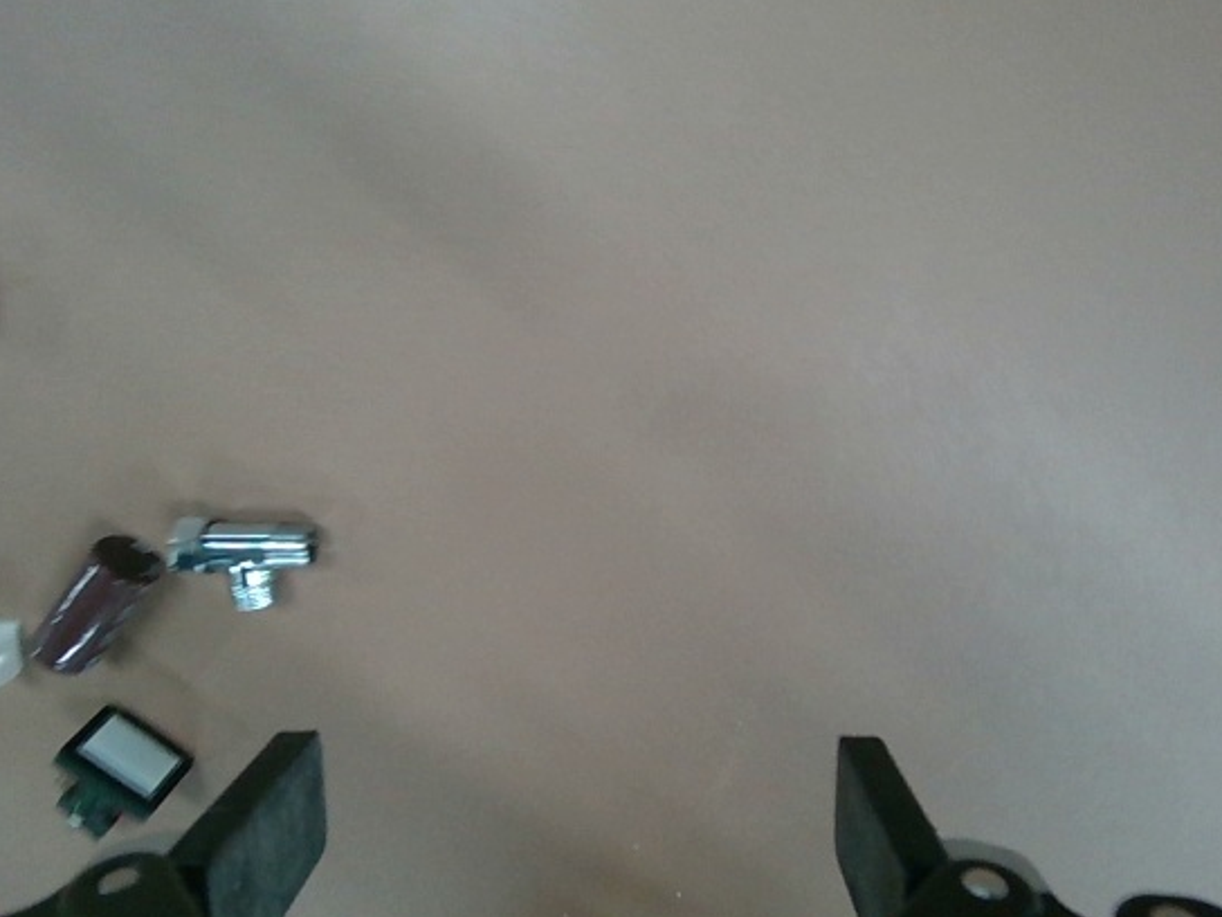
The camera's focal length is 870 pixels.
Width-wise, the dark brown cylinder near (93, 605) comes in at 1.1 in.
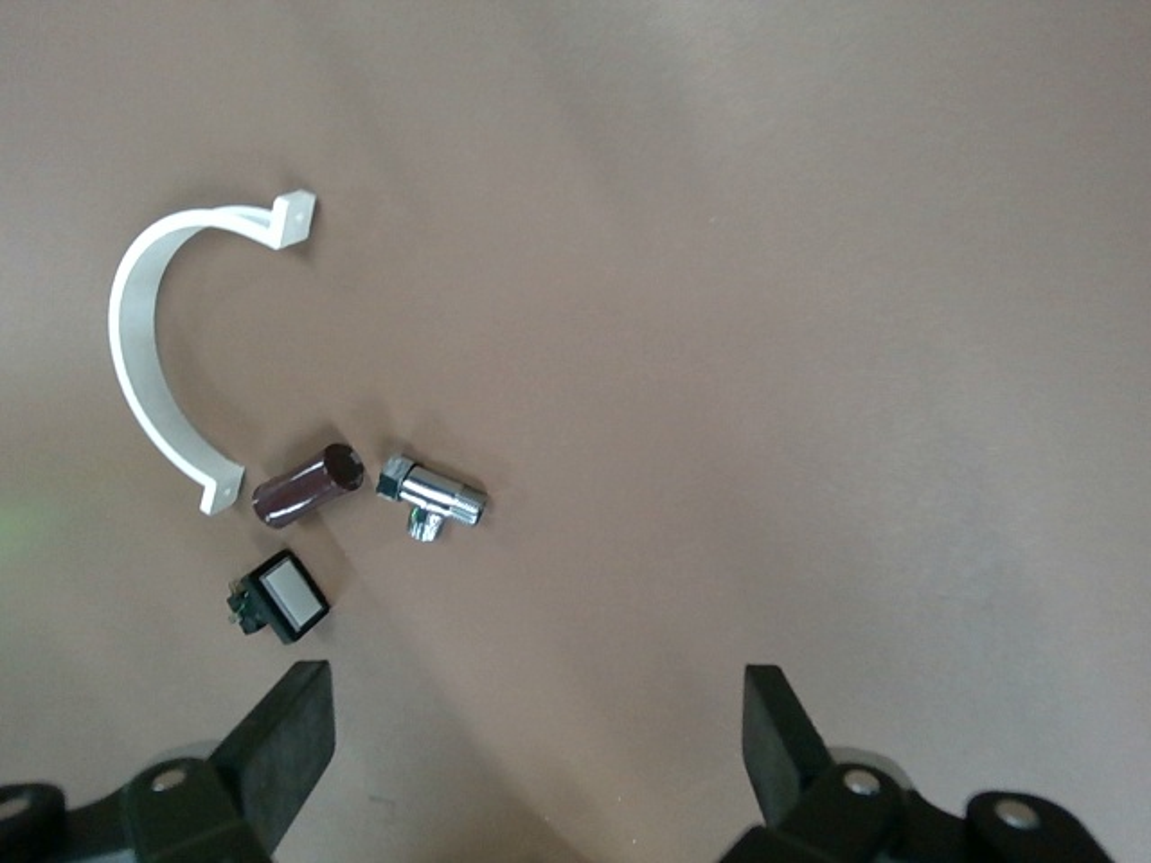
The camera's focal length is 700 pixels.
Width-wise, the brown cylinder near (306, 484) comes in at 1.0 in.
